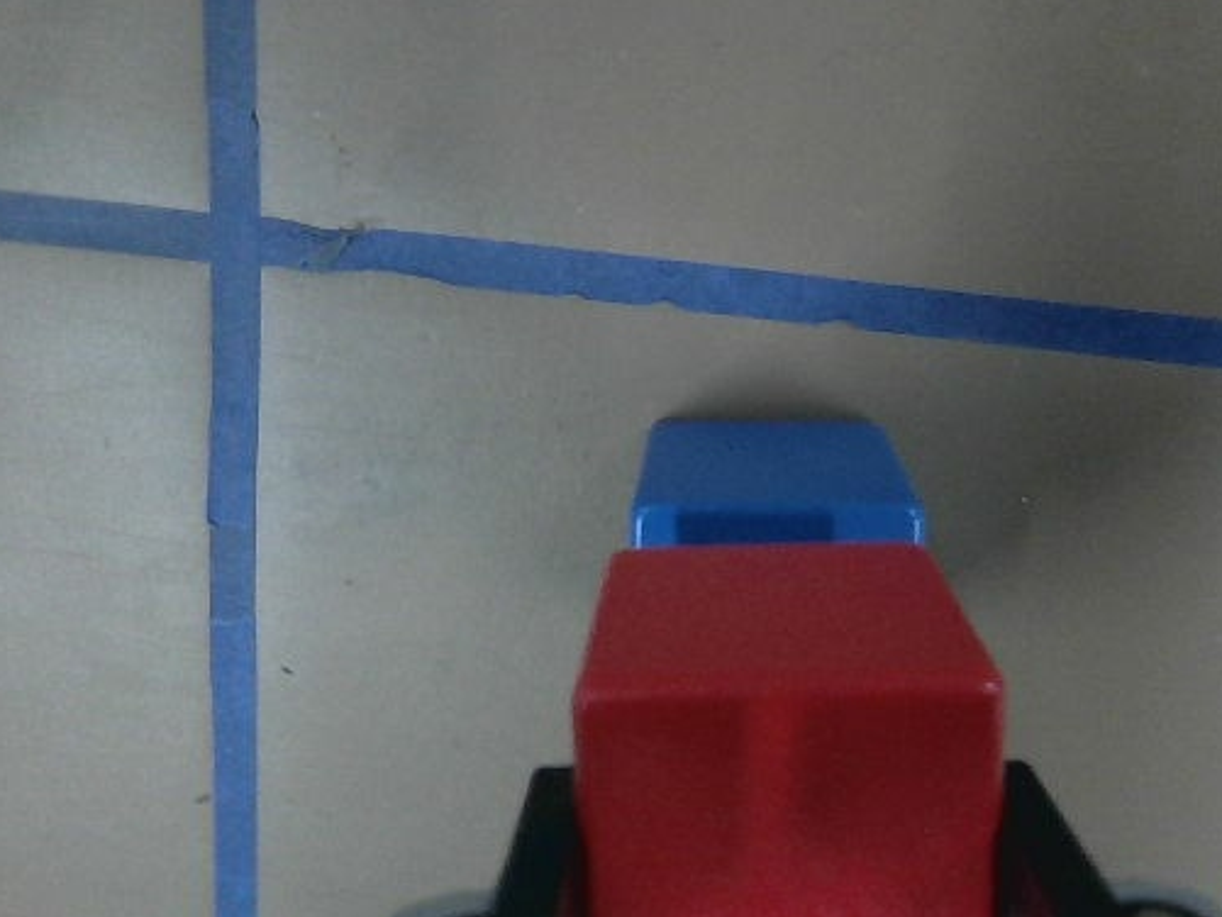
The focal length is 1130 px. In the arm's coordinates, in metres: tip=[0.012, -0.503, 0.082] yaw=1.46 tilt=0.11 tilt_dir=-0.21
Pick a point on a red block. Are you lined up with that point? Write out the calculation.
Red block: at (791, 708)
Where the gripper would land: (779, 828)
Gap right in the picture ≈ 0.000 m
Gap up in the picture ≈ 0.030 m
Picture right, in the arm's axes = (cos(yaw), sin(yaw)) = (cos(1.46), sin(1.46)) = (0.111, 0.994)
Picture up, in the arm's axes = (-sin(yaw), cos(yaw)) = (-0.994, 0.111)
Move = gap right × picture right + gap up × picture up = 0.000 × (0.111, 0.994) + 0.030 × (-0.994, 0.111) = (-0.030, 0.003) m
New position = tip + move = (0.012, -0.503) + (-0.030, 0.003) = (-0.018, -0.500) m
Length of the move = √((-0.030)² + 0.003²) = 0.030 m
Lined up (within 0.02 m)? 0.030 ≥ 0.02, so no
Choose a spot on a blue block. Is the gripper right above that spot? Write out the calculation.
Blue block: at (720, 479)
Where the gripper would land: (779, 828)
Gap right in the picture ≈ -0.008 m
Gap up in the picture ≈ 0.039 m
Picture right, in the arm's axes = (cos(yaw), sin(yaw)) = (cos(1.46), sin(1.46)) = (0.111, 0.994)
Picture up, in the arm's axes = (-sin(yaw), cos(yaw)) = (-0.994, 0.111)
Move = gap right × picture right + gap up × picture up = -0.008 × (0.111, 0.994) + 0.039 × (-0.994, 0.111) = (-0.040, -0.004) m
New position = tip + move = (0.012, -0.503) + (-0.040, -0.004) = (-0.028, -0.507) m
Length of the move = √((-0.040)² + (-0.004)²) = 0.040 m
Lined up (within 0.02 m)? 0.040 ≥ 0.02, so no
